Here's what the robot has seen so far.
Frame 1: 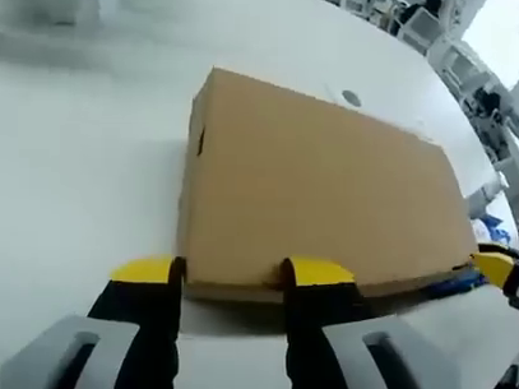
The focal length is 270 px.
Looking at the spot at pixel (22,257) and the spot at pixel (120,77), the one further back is the spot at pixel (120,77).
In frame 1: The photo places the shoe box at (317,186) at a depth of 16.4 cm.
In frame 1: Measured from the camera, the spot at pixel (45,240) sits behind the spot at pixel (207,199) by 2.4 cm.
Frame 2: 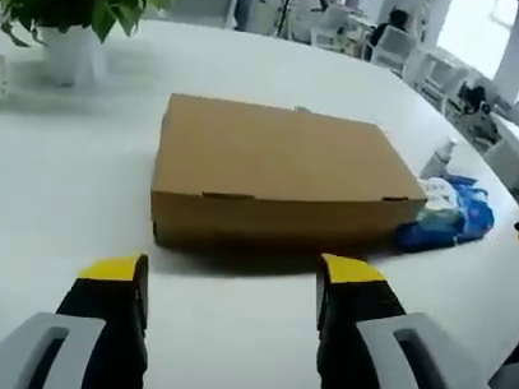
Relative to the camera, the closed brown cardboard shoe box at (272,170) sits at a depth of 24.4 cm.
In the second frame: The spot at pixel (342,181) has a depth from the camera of 25.8 cm.
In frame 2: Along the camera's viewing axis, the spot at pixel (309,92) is 61.7 cm out.
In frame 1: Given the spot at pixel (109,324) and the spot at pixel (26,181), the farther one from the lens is the spot at pixel (26,181).
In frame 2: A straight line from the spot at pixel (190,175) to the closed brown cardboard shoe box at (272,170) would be 7.4 cm long.
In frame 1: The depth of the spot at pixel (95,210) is 19.0 cm.
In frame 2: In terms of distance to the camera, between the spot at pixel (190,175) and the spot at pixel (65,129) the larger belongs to the spot at pixel (65,129).
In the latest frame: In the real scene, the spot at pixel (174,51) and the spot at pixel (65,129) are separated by 40.5 cm, point to point.
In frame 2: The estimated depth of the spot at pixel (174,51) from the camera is 60.4 cm.
